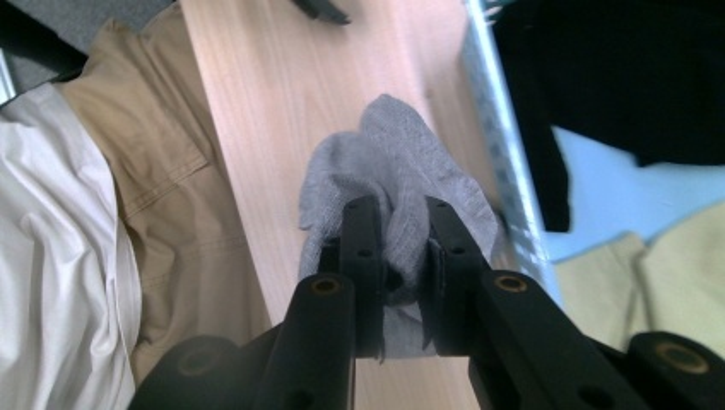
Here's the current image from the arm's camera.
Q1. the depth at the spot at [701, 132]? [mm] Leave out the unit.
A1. 215

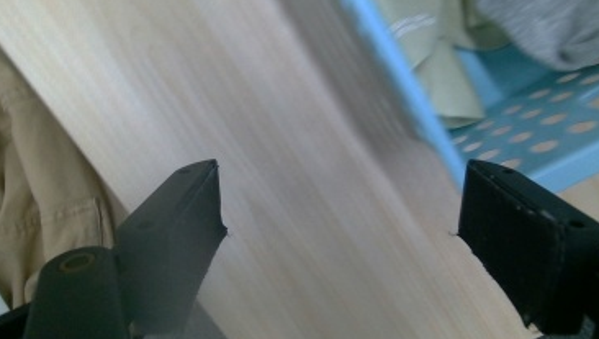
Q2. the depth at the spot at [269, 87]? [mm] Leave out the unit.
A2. 204

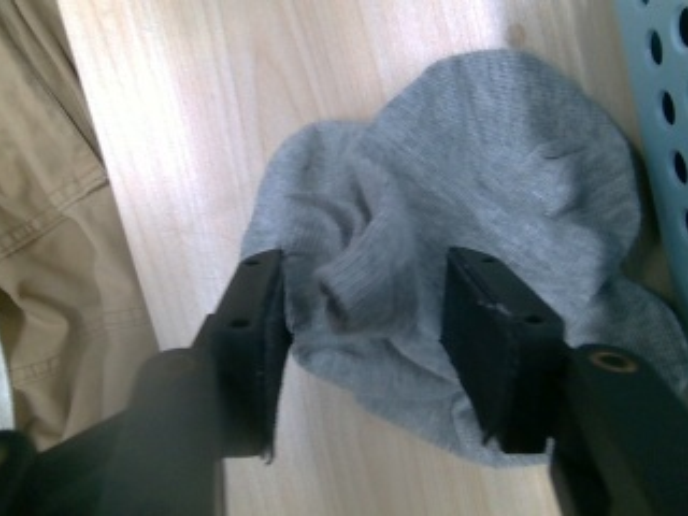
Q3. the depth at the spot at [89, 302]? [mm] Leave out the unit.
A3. 280

